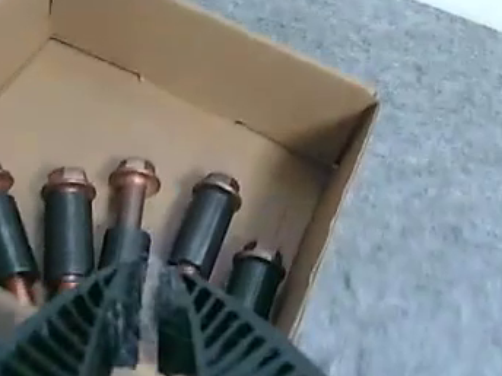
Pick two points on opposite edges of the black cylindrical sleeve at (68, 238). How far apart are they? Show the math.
Actual size ≈ 1.7 cm
Endpoints: (44, 238), (92, 238)
Size in pixels = 92 − 44 = 48 px
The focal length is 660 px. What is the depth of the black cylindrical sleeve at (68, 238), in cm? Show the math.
Distance from the camera = focal length × actual size ÷ size in pixels = 660 × 1.7 ÷ 48 = 23.4 cm
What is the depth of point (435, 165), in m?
0.319
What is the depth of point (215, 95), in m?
0.300
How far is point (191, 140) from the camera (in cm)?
29.6
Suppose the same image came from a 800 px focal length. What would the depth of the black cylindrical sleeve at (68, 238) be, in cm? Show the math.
Distance from the camera = focal length × actual size ÷ size in pixels = 800 × 1.7 ÷ 48 = 28.3 cm
